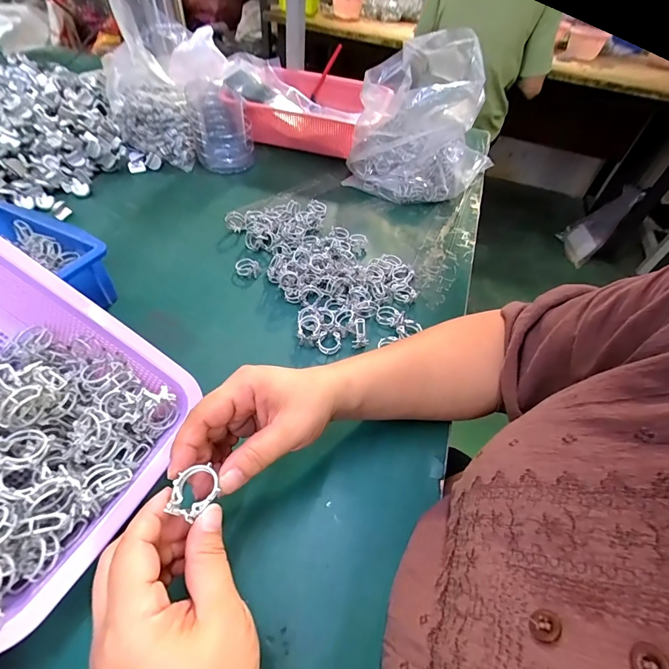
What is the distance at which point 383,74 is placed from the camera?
0.596 meters

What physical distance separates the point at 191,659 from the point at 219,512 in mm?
66

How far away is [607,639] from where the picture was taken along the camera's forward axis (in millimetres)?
143

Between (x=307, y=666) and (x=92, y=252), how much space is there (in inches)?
15.79

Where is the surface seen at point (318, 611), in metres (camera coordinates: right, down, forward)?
(-0.011, 0.190, 0.254)

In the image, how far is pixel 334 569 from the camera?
0.883 ft

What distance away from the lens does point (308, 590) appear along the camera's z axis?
0.853 ft

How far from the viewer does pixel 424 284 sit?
0.485 m

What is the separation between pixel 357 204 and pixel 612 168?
7.993ft

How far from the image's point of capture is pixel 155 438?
29.1cm

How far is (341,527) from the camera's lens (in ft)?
0.948

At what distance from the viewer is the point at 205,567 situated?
193 mm

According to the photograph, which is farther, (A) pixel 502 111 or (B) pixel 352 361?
(A) pixel 502 111

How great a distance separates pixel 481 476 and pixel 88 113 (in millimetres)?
780

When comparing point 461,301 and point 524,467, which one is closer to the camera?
point 524,467

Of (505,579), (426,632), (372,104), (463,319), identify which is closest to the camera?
(505,579)

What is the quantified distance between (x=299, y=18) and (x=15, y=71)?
507mm

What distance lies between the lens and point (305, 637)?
9.61 inches

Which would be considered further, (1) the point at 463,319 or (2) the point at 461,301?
(2) the point at 461,301

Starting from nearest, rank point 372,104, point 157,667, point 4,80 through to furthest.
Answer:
1. point 157,667
2. point 372,104
3. point 4,80

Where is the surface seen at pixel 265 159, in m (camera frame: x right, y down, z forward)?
(-0.127, -0.324, 0.685)

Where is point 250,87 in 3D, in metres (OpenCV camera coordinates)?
(-0.151, -0.447, 0.668)

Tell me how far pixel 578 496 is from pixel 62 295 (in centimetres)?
35.8
